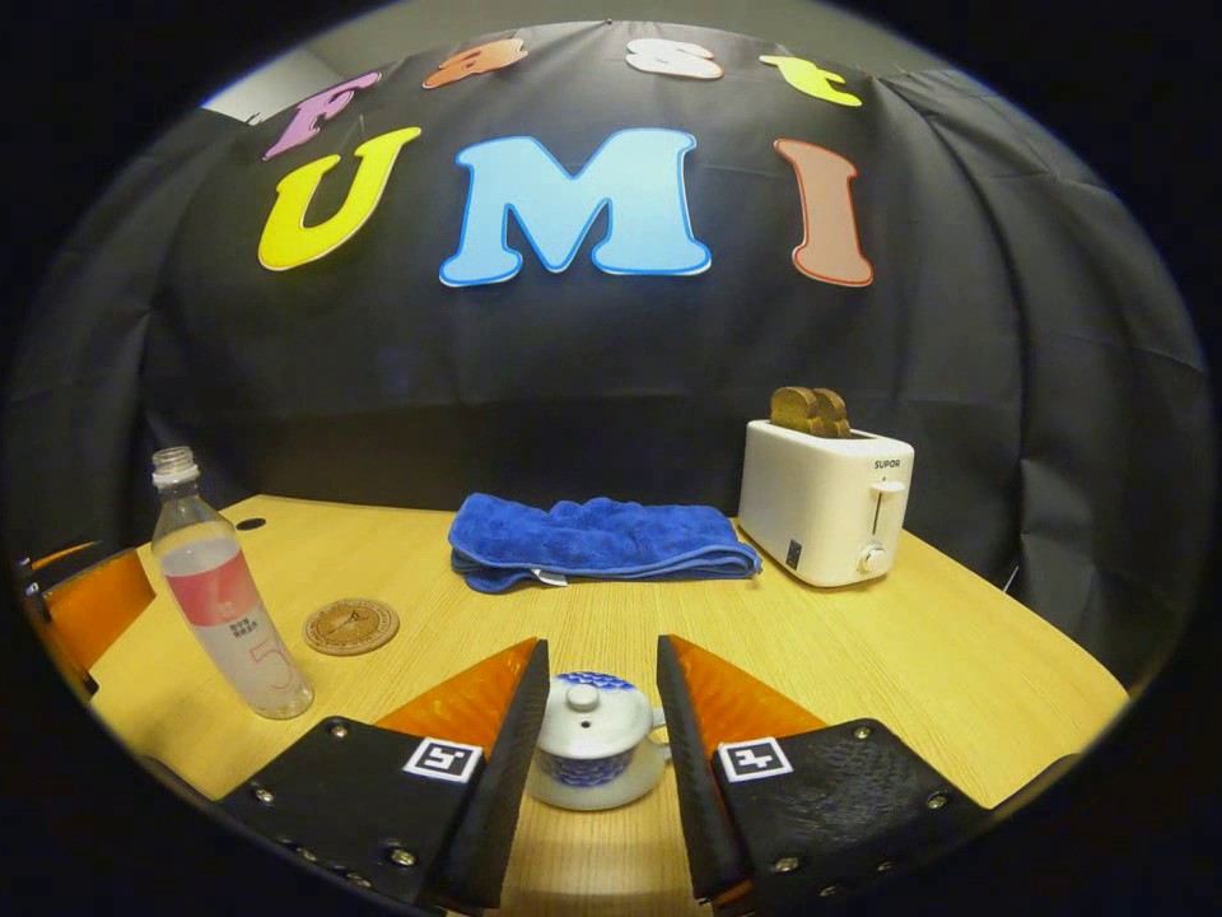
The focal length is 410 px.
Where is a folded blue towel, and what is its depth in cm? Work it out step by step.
Pixel: (596, 541)
Edges: (449, 543), (744, 543)
Span in pixels = 744 - 449 = 295 px
Actual span ≈ 31.8 cm
Depth = focal length * actual span / span in pixels = 410 * 31.8 / 295 = 44.2 cm
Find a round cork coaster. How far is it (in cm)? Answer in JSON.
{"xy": [350, 625], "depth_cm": 27.7}
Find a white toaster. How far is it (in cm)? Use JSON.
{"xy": [825, 504], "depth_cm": 34.6}
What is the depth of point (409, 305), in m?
0.51
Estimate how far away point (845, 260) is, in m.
0.50
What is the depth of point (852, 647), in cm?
25.3
